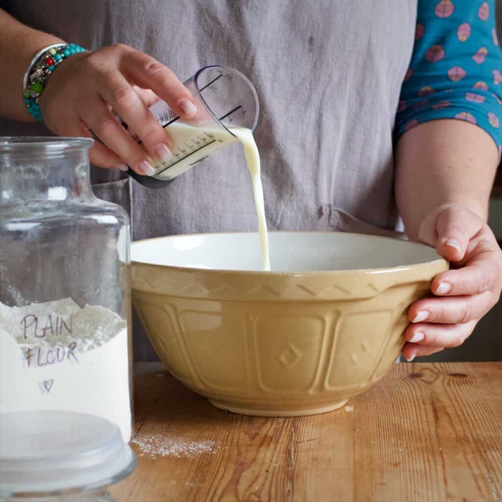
**Question:** Based on this photo, what's the distance between the cream-colored ceramic mixing bowl located at column 279, row 314 and the turquoise beaded bracelet located at column 43, row 74? (in inches)
**Answer:** about 13.9 inches

**Question:** The silver bracelet located at column 37, row 59: less than 60 inches from camera?
**Answer:** yes

**Question:** Judging by depth only, is the turquoise beaded bracelet located at column 43, row 74 nearer to the viewer than the cream-colored ceramic mixing bowl located at column 279, row 314?
**Answer:** no

**Question:** How distant is the silver bracelet located at column 37, row 59 from the plastic measuring jug located at column 208, row 123? (in inches)
**Answer:** about 8.9 inches

**Question:** Is it point column 251, row 62 or the plastic measuring jug located at column 208, row 123 that's closer to the camera?
**Answer:** the plastic measuring jug located at column 208, row 123

